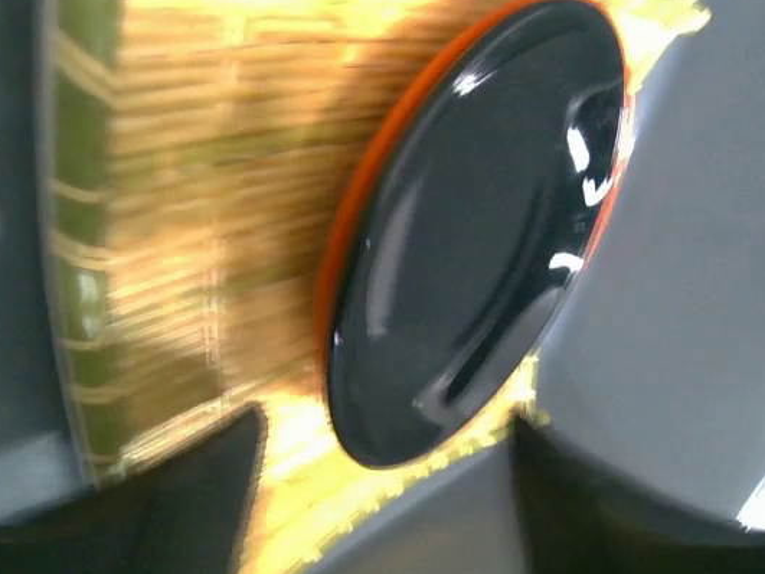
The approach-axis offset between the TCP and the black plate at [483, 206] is 46 millimeters.
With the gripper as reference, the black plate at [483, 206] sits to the right.
